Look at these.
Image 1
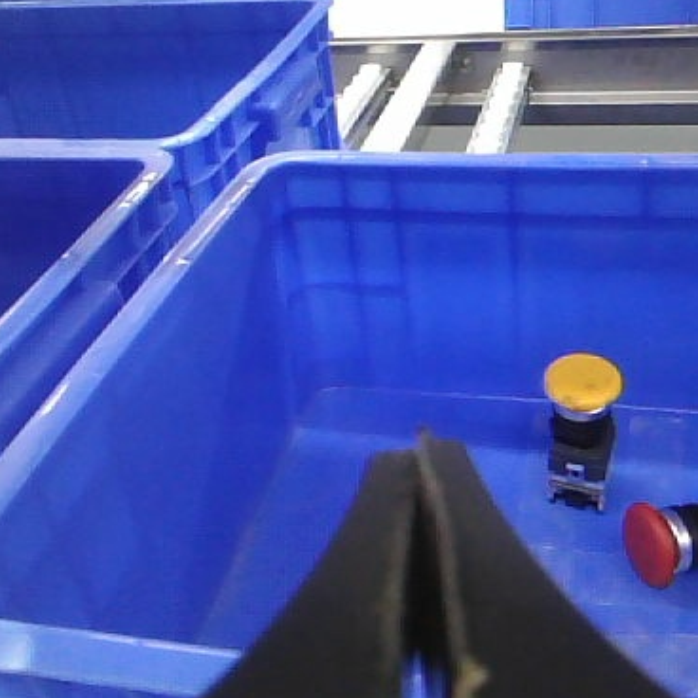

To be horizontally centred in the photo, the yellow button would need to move left.
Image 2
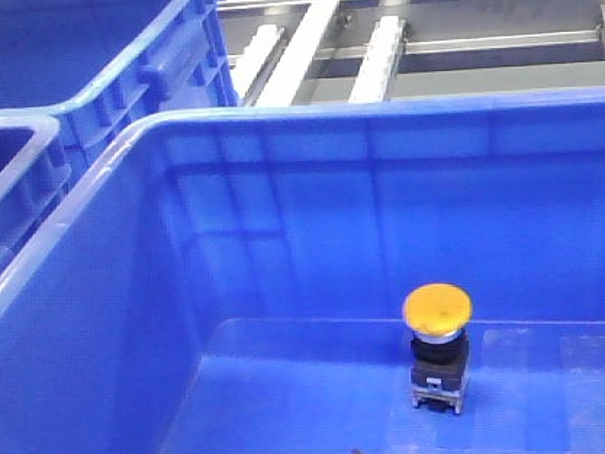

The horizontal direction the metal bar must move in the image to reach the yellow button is right.
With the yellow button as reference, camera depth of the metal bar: farther.
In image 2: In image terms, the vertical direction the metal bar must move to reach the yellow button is down.
